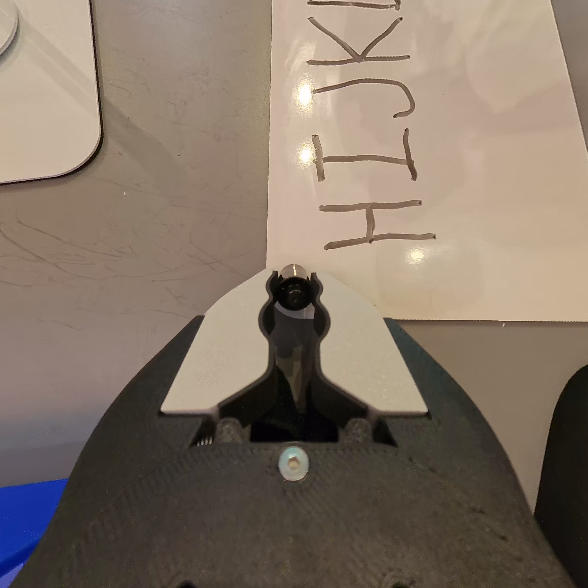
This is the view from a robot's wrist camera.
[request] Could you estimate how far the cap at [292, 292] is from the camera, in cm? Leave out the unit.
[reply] 11.7
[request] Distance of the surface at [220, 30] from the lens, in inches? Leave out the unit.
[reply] 7.0
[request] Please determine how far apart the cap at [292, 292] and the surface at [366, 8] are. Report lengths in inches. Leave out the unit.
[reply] 9.3
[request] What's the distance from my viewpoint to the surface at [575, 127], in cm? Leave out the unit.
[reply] 18.2
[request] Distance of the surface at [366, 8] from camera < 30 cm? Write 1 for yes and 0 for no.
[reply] 1
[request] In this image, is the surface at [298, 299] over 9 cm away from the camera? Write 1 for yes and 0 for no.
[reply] 1
